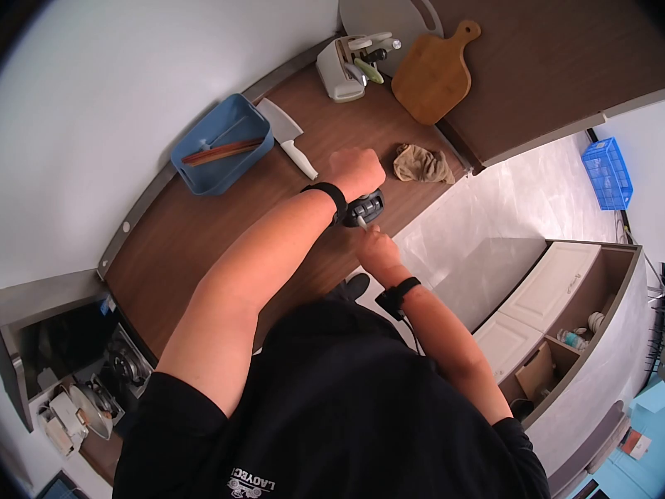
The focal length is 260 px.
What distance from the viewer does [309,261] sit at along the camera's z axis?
0.592 metres

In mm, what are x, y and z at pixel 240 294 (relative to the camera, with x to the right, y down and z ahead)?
(-93, 45, 245)

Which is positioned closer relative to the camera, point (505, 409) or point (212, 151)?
point (505, 409)

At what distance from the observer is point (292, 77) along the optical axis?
0.604 metres

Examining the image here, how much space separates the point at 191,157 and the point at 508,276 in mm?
1774

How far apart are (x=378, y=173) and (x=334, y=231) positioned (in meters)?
0.217

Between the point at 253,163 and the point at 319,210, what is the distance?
0.348m

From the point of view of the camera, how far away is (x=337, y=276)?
0.636m

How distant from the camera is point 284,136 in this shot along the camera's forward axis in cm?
60.8

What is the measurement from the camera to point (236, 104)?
55.7cm

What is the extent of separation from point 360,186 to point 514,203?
1582mm

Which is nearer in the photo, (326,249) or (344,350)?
(344,350)

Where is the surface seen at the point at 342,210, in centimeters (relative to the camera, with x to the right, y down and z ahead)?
(1.4, -5.7, 36.6)

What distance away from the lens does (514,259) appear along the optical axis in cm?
139.6

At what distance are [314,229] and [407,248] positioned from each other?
115.0cm

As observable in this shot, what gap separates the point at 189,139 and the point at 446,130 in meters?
0.682

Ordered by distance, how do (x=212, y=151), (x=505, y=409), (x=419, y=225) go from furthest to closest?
1. (x=419, y=225)
2. (x=212, y=151)
3. (x=505, y=409)

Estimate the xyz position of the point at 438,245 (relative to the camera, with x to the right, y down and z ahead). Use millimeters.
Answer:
(620, -28, 1410)

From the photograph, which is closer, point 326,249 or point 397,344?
point 397,344

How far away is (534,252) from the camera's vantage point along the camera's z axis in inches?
55.53

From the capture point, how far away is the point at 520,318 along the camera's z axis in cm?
107.4

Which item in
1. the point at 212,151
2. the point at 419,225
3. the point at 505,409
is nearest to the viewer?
the point at 505,409

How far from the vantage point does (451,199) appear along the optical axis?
139.7 centimetres
